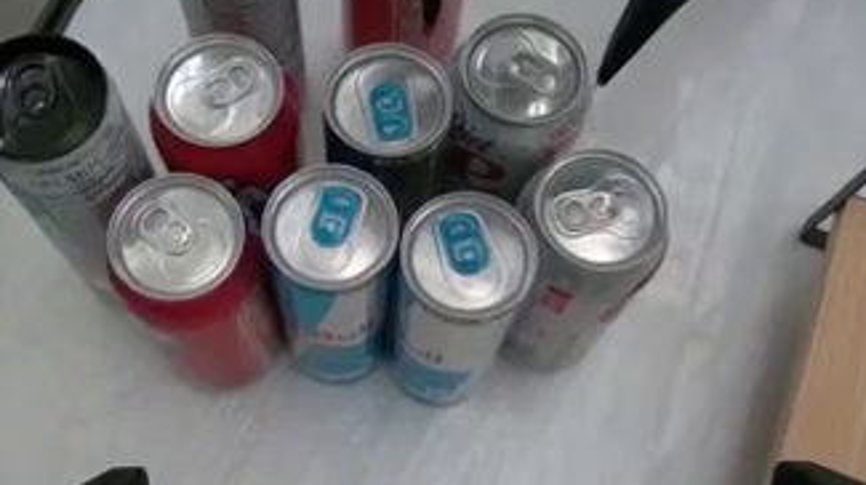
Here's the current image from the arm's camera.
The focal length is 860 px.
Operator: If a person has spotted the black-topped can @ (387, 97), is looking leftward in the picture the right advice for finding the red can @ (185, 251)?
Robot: yes
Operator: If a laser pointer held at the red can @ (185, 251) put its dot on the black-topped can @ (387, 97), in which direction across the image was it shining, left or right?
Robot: right
